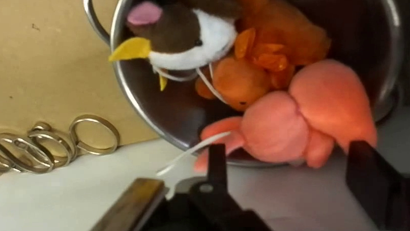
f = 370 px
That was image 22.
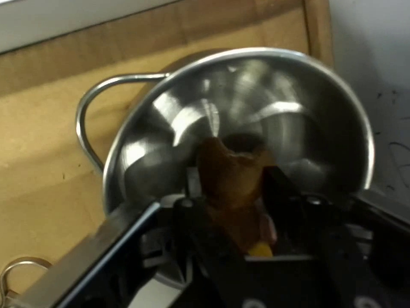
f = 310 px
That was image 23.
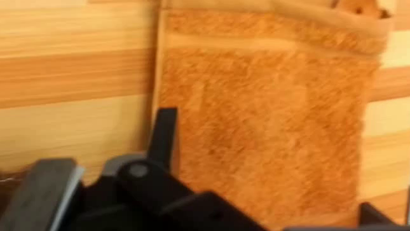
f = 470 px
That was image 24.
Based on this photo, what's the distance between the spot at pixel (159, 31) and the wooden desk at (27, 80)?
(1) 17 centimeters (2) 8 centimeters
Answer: 2
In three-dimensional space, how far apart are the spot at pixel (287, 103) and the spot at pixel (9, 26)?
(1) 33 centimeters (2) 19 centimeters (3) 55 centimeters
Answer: 2
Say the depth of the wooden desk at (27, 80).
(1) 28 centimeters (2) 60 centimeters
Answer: 1
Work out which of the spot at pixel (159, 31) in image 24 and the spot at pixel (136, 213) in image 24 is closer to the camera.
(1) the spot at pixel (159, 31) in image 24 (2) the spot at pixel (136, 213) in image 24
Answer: 2
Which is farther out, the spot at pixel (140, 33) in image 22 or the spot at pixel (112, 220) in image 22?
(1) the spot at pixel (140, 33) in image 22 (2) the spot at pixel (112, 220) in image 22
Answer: 1
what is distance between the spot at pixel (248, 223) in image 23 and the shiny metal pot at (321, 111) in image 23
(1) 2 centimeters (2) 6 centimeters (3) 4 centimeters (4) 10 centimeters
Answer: 2
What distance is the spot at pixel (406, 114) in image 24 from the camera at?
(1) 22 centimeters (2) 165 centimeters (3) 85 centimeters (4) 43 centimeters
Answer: 4
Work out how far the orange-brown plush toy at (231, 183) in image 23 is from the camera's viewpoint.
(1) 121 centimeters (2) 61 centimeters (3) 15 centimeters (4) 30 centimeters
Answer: 3
